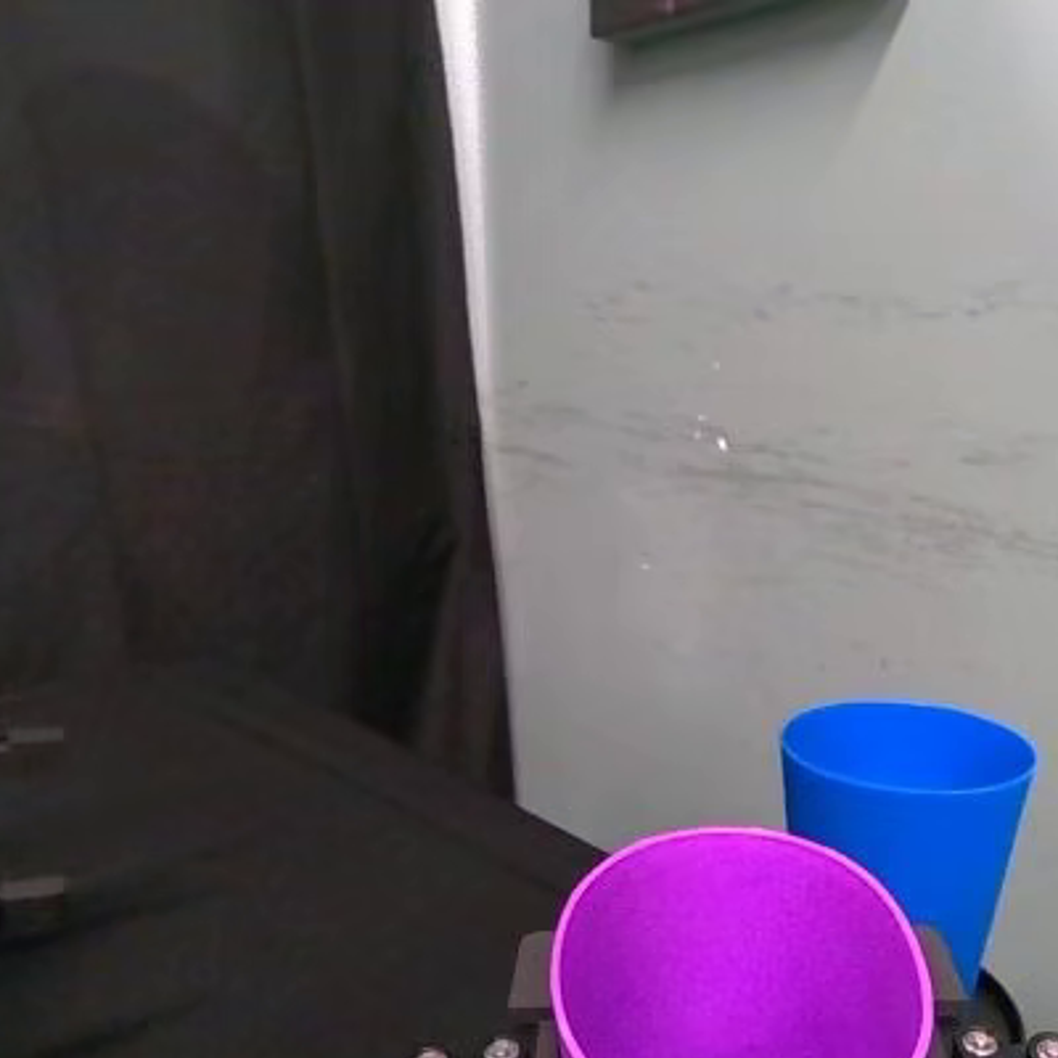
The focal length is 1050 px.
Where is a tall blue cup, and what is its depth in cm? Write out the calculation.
Location: (905, 818)
Edge pixels: (785, 801), (1012, 862)
Apparent size = sqrt((1012 - 785)**2 + (862 - 801)**2) = 235 px
True size ~ 5.6 cm
Distance from the camera = focal length * true size / apparent size = 1050 * 5.6 / 235 = 25.0 cm
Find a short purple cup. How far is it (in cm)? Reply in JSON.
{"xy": [733, 1017], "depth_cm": 17.0}
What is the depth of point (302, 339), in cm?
86.6
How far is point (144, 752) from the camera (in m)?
0.679
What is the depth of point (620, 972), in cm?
16.3
